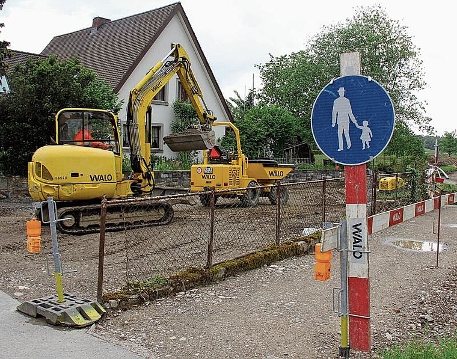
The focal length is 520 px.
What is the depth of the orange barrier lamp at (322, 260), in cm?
478.5
